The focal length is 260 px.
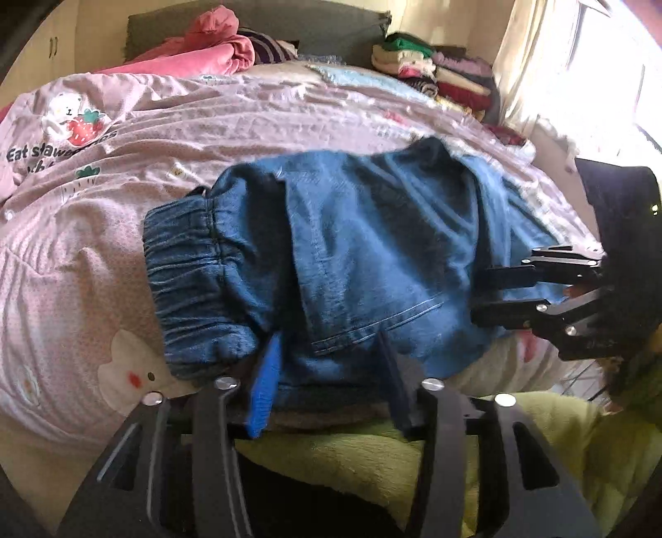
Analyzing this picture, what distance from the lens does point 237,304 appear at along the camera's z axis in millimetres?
103

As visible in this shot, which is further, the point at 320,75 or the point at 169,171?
the point at 320,75

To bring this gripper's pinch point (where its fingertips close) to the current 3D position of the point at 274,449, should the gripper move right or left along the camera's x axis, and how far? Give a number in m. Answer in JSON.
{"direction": "left", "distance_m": 0.028}

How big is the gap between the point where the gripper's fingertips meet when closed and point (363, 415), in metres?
0.054

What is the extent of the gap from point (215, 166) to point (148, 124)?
193 mm

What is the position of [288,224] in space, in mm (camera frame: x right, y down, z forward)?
(-20, -24, 123)

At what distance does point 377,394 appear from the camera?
12.0 cm

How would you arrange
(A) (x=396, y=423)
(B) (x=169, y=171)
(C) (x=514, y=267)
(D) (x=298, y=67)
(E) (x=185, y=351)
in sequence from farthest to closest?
1. (D) (x=298, y=67)
2. (B) (x=169, y=171)
3. (C) (x=514, y=267)
4. (E) (x=185, y=351)
5. (A) (x=396, y=423)

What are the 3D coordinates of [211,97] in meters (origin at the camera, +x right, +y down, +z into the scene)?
(-0.210, -0.314, 0.338)

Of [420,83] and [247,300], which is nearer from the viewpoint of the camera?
[247,300]

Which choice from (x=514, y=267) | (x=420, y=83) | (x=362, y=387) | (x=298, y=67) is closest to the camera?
(x=362, y=387)

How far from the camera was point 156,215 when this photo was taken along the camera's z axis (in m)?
0.100

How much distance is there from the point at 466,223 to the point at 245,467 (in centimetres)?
23.8

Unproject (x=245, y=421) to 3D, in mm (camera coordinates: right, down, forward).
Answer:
(-24, 43, 62)

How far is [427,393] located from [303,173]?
133mm

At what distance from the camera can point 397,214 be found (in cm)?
17.1

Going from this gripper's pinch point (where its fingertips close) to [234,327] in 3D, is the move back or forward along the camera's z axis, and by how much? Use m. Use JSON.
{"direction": "back", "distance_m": 0.029}

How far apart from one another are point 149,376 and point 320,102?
1.595 ft

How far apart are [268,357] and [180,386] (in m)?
0.067

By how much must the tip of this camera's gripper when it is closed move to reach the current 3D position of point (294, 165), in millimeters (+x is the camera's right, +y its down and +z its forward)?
(-21, -102, 19)

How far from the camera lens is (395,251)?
0.159m

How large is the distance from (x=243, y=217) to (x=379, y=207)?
0.097 meters

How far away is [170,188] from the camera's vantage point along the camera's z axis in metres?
0.166

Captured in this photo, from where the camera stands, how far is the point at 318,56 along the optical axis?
1.418 m

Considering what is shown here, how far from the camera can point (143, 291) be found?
12.3 centimetres

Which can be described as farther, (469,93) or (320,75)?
(469,93)

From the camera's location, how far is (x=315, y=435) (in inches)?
4.55
